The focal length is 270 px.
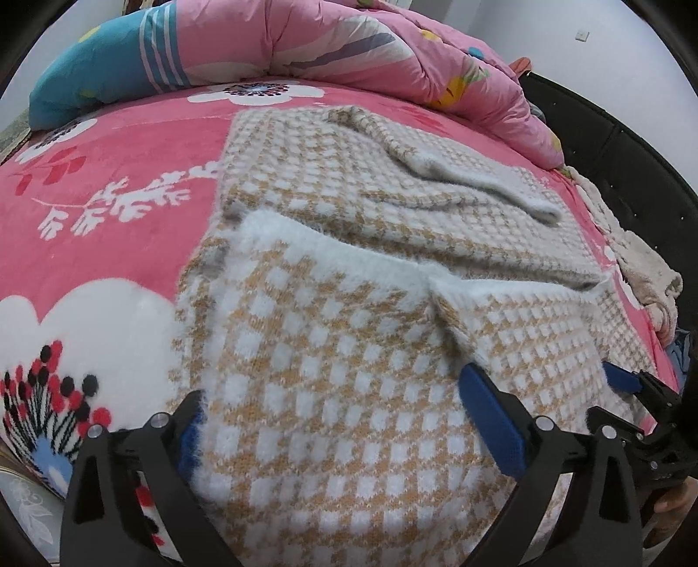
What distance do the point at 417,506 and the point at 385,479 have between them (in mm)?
18

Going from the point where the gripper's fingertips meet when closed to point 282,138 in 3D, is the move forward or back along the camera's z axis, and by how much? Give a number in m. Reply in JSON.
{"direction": "forward", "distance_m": 0.024}

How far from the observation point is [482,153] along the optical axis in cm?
42.8

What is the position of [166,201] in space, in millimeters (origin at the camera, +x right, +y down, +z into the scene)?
(-127, -64, 147)

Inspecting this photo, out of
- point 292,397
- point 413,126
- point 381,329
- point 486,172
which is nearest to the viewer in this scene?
point 292,397

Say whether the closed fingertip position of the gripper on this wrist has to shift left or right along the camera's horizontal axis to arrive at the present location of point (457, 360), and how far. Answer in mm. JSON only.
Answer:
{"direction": "right", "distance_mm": 48}

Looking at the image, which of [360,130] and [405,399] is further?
[360,130]

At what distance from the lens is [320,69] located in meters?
0.450

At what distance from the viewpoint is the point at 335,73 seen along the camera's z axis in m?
0.462

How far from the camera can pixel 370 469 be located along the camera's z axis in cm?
8.3

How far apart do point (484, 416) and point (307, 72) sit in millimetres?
686

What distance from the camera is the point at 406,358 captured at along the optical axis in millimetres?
106

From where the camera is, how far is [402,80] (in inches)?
18.51

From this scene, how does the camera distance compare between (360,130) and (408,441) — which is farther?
(360,130)

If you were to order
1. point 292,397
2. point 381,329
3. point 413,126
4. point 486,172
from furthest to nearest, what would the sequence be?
point 413,126 → point 486,172 → point 381,329 → point 292,397

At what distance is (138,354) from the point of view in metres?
0.091

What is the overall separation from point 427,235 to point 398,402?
0.286 ft

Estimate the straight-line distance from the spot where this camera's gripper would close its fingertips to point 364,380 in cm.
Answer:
3.3

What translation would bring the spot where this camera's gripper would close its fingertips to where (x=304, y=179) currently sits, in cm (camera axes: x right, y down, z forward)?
(-2.4, -9.7, 0.5)

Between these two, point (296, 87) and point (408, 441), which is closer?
point (408, 441)

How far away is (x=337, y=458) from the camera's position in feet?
0.273

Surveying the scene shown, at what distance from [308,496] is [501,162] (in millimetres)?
598

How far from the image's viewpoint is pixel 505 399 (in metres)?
0.079

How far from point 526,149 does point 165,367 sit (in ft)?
3.005

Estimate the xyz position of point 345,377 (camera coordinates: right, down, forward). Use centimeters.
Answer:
(-0.1, 3.1, 9.6)

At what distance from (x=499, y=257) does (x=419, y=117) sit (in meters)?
0.453

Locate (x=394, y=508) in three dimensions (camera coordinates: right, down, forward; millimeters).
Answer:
(17, 79, 75)
